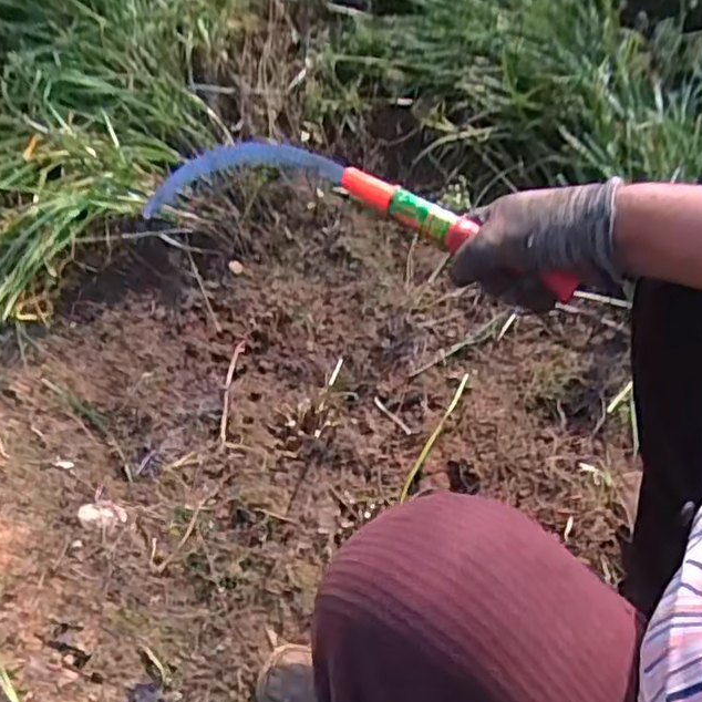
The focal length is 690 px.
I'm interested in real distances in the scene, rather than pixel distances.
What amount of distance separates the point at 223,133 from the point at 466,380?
1.888 feet

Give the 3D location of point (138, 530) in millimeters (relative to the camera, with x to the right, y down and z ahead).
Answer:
(-241, 205, 771)

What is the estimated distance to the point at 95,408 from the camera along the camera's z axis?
2.874ft

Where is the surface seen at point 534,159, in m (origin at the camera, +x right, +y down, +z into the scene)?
(0.294, -0.304, 1.147)

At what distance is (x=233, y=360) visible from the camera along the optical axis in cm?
91.1

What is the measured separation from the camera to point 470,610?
0.279 meters

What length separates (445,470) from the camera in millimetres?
808

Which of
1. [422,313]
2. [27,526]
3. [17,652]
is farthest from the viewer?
[422,313]

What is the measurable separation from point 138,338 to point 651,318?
2.123 feet

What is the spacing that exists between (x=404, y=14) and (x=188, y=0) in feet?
1.217

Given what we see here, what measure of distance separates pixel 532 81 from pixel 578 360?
1.615 feet

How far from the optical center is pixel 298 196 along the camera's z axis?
107.0 centimetres

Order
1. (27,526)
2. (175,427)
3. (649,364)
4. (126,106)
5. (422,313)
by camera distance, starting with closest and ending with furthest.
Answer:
(649,364)
(27,526)
(175,427)
(422,313)
(126,106)

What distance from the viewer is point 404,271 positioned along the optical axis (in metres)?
1.019

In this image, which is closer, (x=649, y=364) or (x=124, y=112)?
(x=649, y=364)

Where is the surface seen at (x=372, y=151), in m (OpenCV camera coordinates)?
(0.036, -0.332, 1.192)

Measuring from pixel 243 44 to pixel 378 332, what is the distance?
0.572 metres

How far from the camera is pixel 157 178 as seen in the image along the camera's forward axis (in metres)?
1.052

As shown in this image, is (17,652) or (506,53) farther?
(506,53)

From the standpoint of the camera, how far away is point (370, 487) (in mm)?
815

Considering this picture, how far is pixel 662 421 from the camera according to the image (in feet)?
2.104

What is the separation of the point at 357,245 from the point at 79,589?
61.2cm
